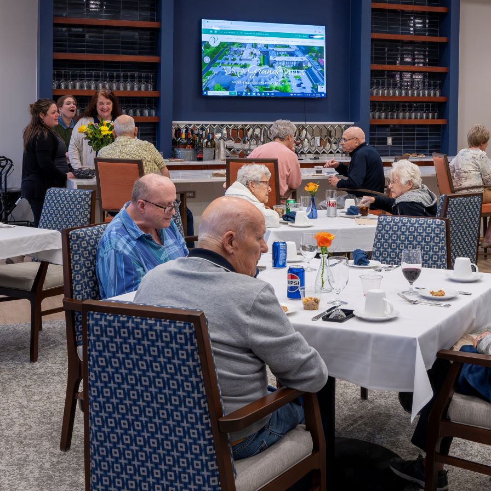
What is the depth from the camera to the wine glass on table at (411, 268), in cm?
357.8
